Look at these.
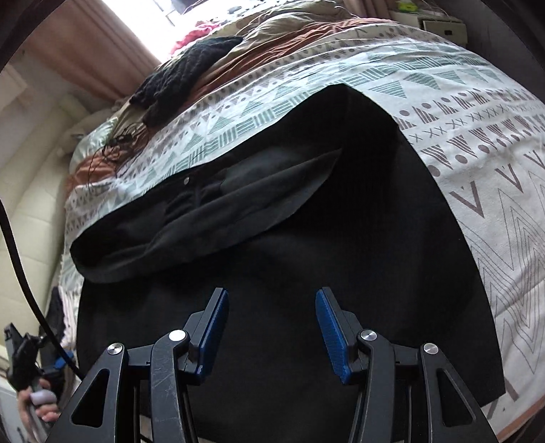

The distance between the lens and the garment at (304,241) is 18.8 centimeters.
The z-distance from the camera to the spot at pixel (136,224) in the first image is 31.4 centimeters.
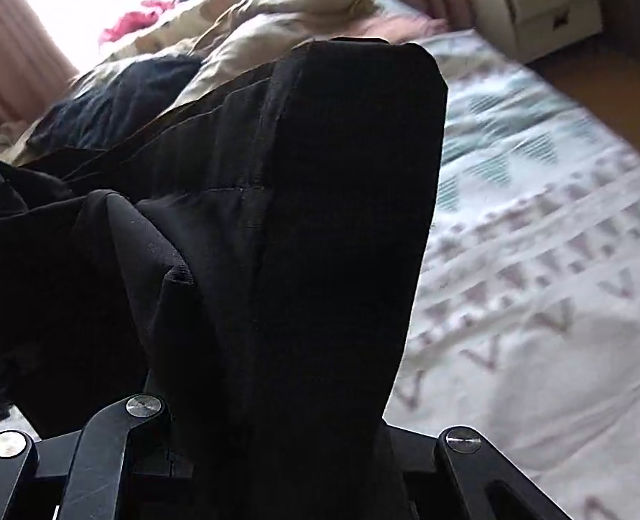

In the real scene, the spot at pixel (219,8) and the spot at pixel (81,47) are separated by 61.3 centimeters, point to point.
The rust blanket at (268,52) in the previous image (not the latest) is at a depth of 55.8 centimeters.
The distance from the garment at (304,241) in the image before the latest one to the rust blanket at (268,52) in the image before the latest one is 67.6 centimeters.
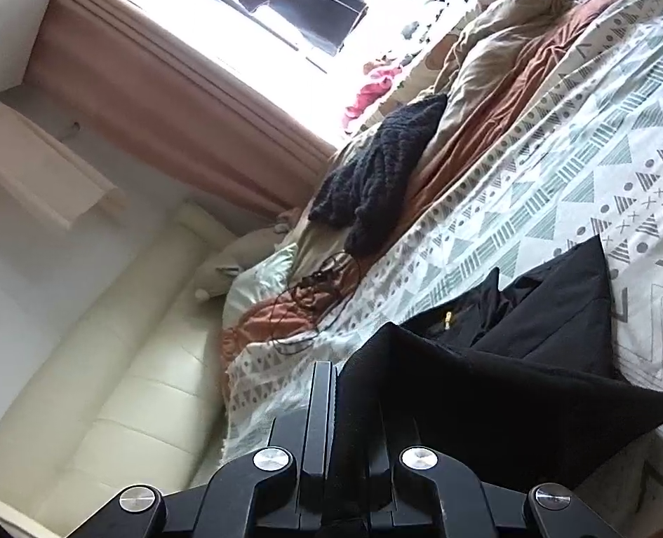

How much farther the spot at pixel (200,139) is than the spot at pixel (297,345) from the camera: 70.0 centimeters.
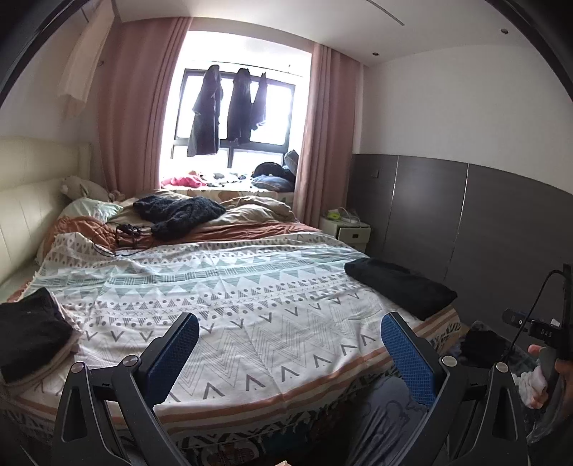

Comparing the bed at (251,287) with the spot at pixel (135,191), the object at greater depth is the spot at pixel (135,191).
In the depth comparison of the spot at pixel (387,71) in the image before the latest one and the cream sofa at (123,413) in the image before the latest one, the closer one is the cream sofa at (123,413) in the image before the latest one.
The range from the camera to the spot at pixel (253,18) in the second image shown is 106.3 centimeters.
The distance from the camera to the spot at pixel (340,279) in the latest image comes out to 85.0 centimeters.
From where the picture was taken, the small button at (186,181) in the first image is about 31.3 centimeters away.
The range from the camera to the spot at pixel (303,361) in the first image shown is 13.7 centimeters.
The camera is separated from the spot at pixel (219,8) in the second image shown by 141.3 centimeters.
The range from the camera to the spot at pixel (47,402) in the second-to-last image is 119.2 centimeters.
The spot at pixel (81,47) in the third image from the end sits 146.4 centimeters from the camera.
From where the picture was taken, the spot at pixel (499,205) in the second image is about 51.9 centimeters away.
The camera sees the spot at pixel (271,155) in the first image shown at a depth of 25.1 centimeters.
